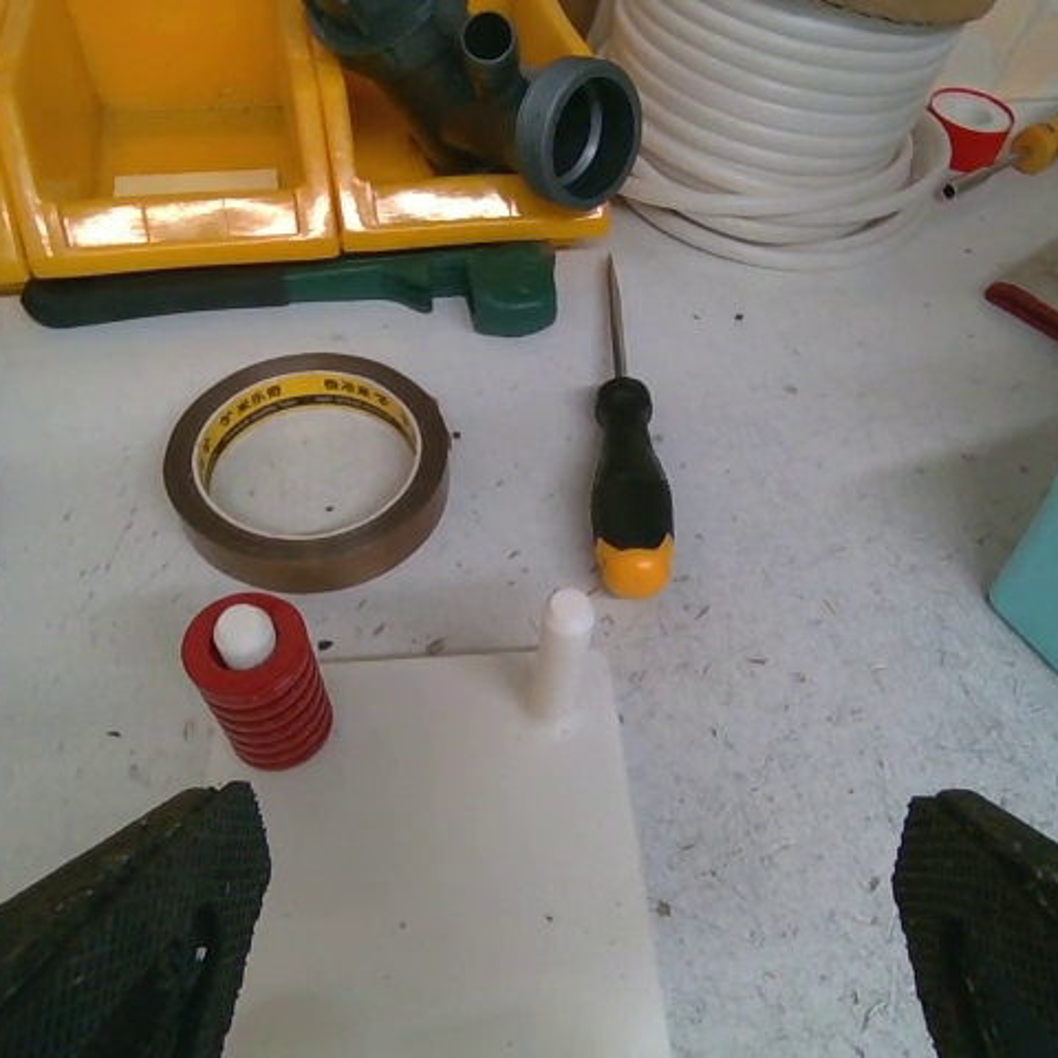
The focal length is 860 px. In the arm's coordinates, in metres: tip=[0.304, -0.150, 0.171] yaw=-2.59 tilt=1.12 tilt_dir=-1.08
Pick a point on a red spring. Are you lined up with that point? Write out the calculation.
Red spring: at (270, 706)
Going straight down, the gripper lands at: (532, 1047)
Offset right in the picture ≈ -0.070 m
Offset up in the picture ≈ 0.068 m
Picture right, in the arm's axes = (cos(yaw), sin(yaw)) = (cos(-2.59), sin(-2.59)) = (-0.852, -0.524)
Picture up, in the arm's axes = (-sin(yaw), cos(yaw)) = (0.524, -0.852)
Move = offset right · picture right + offset up · picture up = -0.070 · (-0.852, -0.524) + 0.068 · (0.524, -0.852) = (0.095, -0.021) m
New position = tip + move = (0.304, -0.150) + (0.095, -0.021) = (0.399, -0.171) m
Length of the move = √(0.095² + (-0.021)²) = 0.097 m
Lined up (within 0.02 m)? 0.097 ≥ 0.02, so no
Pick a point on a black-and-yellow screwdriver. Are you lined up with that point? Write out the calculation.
Black-and-yellow screwdriver: at (631, 505)
Going straight down, the gripper lands at: (532, 1047)
Offset right in the picture ≈ 0.027 m
Offset up in the picture ≈ 0.161 m
Picture right, in the arm's axes = (cos(yaw), sin(yaw)) = (cos(-2.59), sin(-2.59)) = (-0.852, -0.524)
Picture up, in the arm's axes = (-sin(yaw), cos(yaw)) = (0.524, -0.852)
Move = offset right · picture right + offset up · picture up = 0.027 · (-0.852, -0.524) + 0.161 · (0.524, -0.852) = (0.061, -0.151) m
New position = tip + move = (0.304, -0.150) + (0.061, -0.151) = (0.365, -0.301) m
Length of the move = √(0.061² + (-0.151)²) = 0.163 m
Lined up (within 0.02 m)? 0.163 ≥ 0.02, so no
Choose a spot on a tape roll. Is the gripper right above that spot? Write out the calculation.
Tape roll: at (366, 549)
Going straight down, the gripper lands at: (532, 1047)
Offset right in the picture ≈ -0.061 m
Offset up in the picture ≈ 0.143 m
Picture right, in the arm's axes = (cos(yaw), sin(yaw)) = (cos(-2.59), sin(-2.59)) = (-0.852, -0.524)
Picture up, in the arm's axes = (-sin(yaw), cos(yaw)) = (0.524, -0.852)
Move = offset right · picture right + offset up · picture up = -0.061 · (-0.852, -0.524) + 0.143 · (0.524, -0.852) = (0.127, -0.090) m
New position = tip + move = (0.304, -0.150) + (0.127, -0.090) = (0.431, -0.240) m
Length of the move = √(0.127² + (-0.090)²) = 0.156 m
Lined up (within 0.02 m)? 0.156 ≥ 0.02, so no
